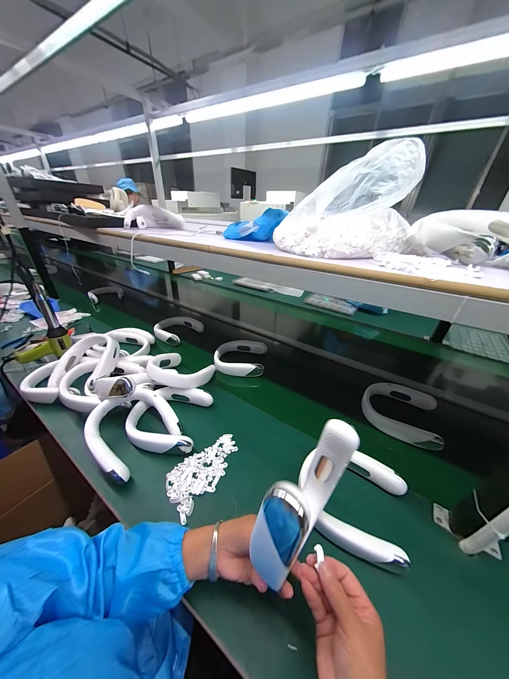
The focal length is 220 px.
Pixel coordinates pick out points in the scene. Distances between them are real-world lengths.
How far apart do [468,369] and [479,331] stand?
727 mm

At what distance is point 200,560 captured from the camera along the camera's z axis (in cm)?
31.0

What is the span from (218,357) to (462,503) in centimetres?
77.7

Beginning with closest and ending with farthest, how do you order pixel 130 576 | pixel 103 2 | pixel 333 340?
pixel 130 576, pixel 103 2, pixel 333 340

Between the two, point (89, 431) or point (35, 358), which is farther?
point (35, 358)

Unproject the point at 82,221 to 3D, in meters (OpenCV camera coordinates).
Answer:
(-0.574, -0.392, 0.721)

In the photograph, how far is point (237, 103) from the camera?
1.219 m

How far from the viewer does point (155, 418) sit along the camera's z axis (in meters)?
0.613

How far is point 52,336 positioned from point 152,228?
51.6 cm

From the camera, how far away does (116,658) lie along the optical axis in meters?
0.227

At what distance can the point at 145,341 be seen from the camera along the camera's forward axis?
0.883m

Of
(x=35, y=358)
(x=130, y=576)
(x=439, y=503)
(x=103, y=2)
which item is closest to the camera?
(x=130, y=576)

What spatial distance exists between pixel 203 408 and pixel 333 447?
0.431 m

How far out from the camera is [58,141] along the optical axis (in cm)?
164.8

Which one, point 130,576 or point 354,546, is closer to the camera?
point 130,576

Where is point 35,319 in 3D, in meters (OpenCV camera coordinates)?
(-0.990, -0.089, 0.974)

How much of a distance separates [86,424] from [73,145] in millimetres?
2289

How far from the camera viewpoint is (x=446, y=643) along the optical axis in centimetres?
33.8

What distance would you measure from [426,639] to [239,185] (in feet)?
9.830

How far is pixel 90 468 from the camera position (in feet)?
1.607

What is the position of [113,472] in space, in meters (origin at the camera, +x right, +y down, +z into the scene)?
(-0.290, 0.273, 0.445)

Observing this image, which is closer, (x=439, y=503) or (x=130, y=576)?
(x=130, y=576)

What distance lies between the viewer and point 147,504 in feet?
1.449
